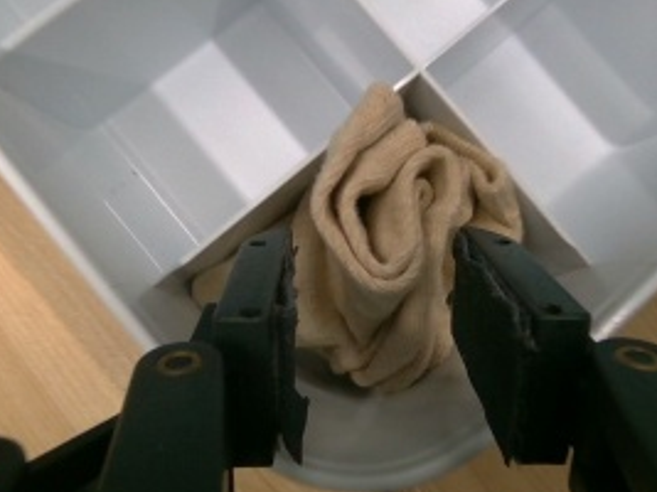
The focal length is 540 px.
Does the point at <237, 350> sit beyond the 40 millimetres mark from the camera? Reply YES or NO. YES
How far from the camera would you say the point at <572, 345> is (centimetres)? 6.6 centimetres
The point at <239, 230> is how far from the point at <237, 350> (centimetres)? 4.7 centimetres
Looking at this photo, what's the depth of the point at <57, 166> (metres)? 0.129 metres
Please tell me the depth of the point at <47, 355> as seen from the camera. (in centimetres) 16.7 centimetres
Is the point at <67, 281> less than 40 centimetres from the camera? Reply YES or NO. YES
